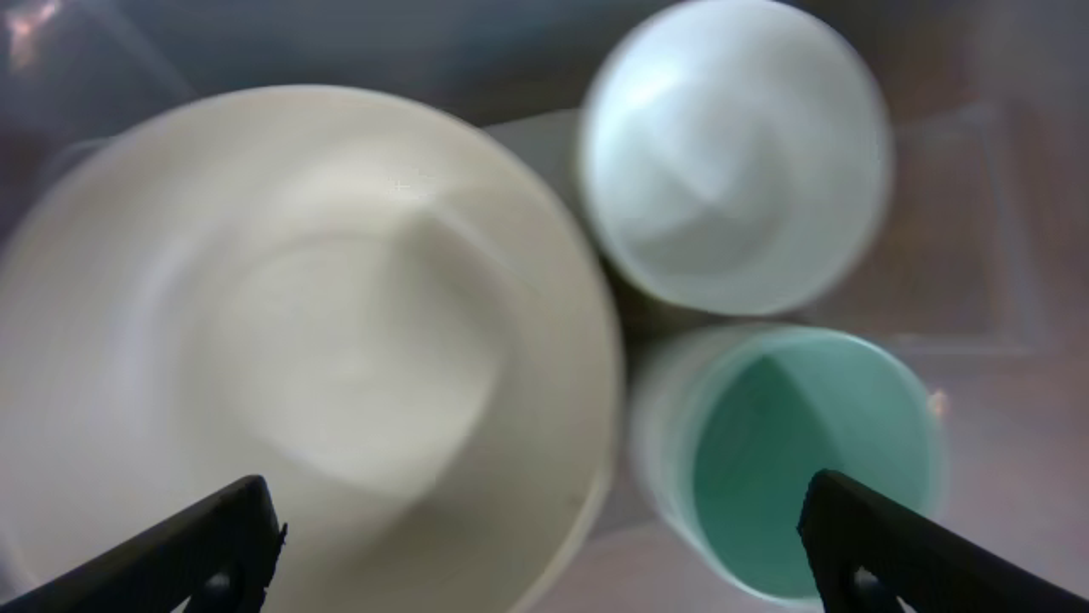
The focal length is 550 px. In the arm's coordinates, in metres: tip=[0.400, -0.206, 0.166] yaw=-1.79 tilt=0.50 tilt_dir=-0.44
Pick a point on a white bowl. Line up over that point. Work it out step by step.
White bowl: at (303, 303)
Spot straight below the gripper: (503, 393)
Gap right in the picture ~ -0.083 m
Gap up in the picture ~ 0.037 m
Picture right, in the arm's axes = (cos(yaw), sin(yaw)) = (cos(-1.79), sin(-1.79)) = (-0.217, -0.976)
Picture up, in the arm's axes = (-sin(yaw), cos(yaw)) = (0.976, -0.217)
Move = gap right * picture right + gap up * picture up = -0.083 * (-0.217, -0.976) + 0.037 * (0.976, -0.217) = (0.054, 0.073) m
Target = tip + move = (0.400, -0.206) + (0.054, 0.073) = (0.454, -0.133) m
Distance to move = sqrt(0.054**2 + 0.073**2) = 0.091 m
Lined up already (within 0.02 m)? 0.091 >= 0.02, so no
